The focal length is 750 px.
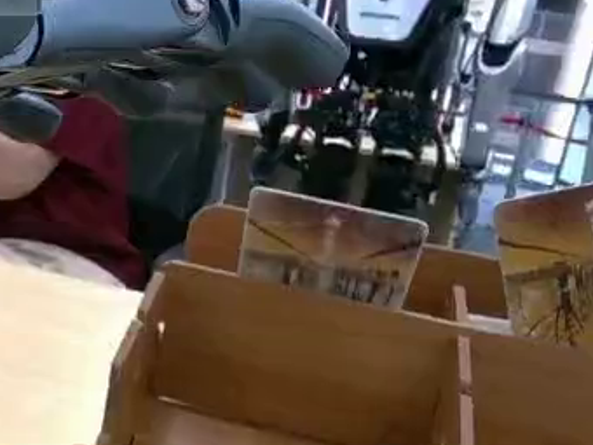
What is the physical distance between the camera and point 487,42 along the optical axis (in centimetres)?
188.5

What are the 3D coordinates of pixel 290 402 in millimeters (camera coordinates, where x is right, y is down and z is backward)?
(-3, 64, -266)

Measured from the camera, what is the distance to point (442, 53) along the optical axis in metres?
1.987

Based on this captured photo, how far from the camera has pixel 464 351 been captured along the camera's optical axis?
24.5cm

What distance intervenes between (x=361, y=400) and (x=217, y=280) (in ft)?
0.215

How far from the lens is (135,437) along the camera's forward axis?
0.250 m

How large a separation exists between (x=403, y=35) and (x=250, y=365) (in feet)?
5.649

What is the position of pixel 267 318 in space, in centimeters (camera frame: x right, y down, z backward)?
(-1.0, 3.3, -25.5)

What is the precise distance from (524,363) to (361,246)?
2.51 inches

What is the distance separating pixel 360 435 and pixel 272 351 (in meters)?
0.044

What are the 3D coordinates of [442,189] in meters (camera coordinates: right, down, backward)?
(0.372, -0.082, -2.110)

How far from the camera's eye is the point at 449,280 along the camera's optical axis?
27.6 cm

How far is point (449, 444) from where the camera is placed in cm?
22.9

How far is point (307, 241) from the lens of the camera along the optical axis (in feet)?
0.804

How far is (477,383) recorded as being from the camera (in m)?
0.255

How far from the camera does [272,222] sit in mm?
243

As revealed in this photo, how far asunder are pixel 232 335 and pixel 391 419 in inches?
2.44
